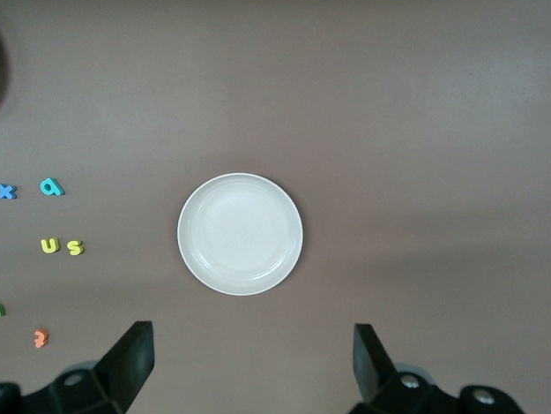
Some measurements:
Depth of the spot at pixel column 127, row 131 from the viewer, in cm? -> 54.6 cm.
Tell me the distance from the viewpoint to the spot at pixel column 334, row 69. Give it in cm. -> 52.1 cm.
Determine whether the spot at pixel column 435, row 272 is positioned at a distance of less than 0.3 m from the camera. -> No.
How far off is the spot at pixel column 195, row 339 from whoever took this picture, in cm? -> 59.8 cm.
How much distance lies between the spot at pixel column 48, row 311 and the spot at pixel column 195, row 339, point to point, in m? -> 0.264 m.
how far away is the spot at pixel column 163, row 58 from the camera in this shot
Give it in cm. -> 52.6 cm.
